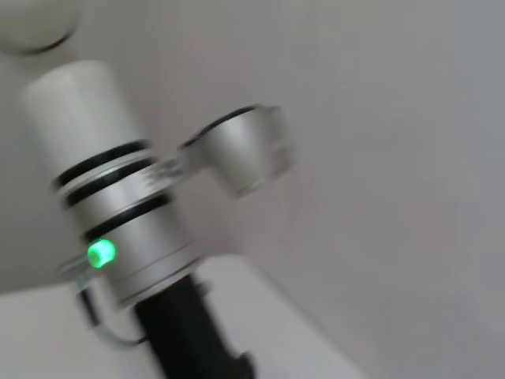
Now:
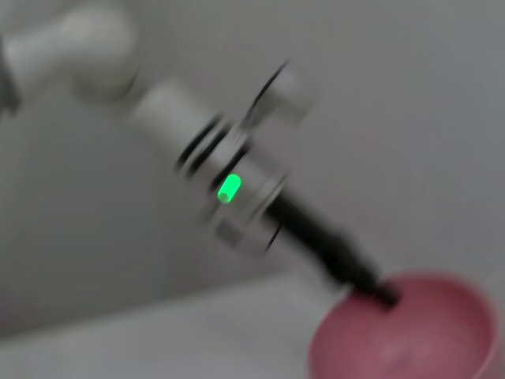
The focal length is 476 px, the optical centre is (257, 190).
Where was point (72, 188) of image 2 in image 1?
[15, 124]
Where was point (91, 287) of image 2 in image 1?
[31, 233]
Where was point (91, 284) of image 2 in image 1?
[31, 230]
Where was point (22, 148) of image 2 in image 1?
out of view
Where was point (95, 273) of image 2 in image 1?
[36, 219]
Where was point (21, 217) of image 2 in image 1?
out of view
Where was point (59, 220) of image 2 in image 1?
out of view
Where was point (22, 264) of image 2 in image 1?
out of view
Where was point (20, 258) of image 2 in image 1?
out of view
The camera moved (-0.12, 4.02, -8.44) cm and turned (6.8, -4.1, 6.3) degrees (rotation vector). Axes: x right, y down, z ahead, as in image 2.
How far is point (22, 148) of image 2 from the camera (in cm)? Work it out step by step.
In image 1: out of view, so can't triangulate
Estimated depth ≈ 100.8 cm
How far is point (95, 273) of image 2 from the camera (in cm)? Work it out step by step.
In image 1: (36, 219)
Lens distortion: small
With the camera's turn undone = (36, 219) rotated by (-6.8, 4.1, -6.3) degrees = (80, 297)
Parallax in y = 297 − 273 = 24 px
Pixels from centre = 297 − 190 = 107 px
Depth = (focal length × move down − pixels from centre × move ahead) ÷ parallax = (476 × 4.02 − 107 × (-8.44)) ÷ 24 = (1913.52 − (-903.08)) ÷ 24 = 2816.6 ÷ 24 = 117.4 cm
